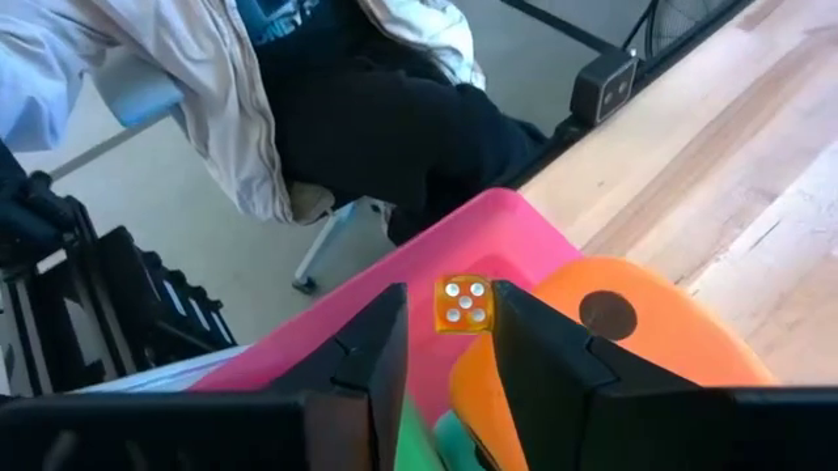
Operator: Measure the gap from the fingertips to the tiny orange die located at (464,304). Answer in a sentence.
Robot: The separation between the fingertips and the tiny orange die located at (464,304) measures 4 millimetres.
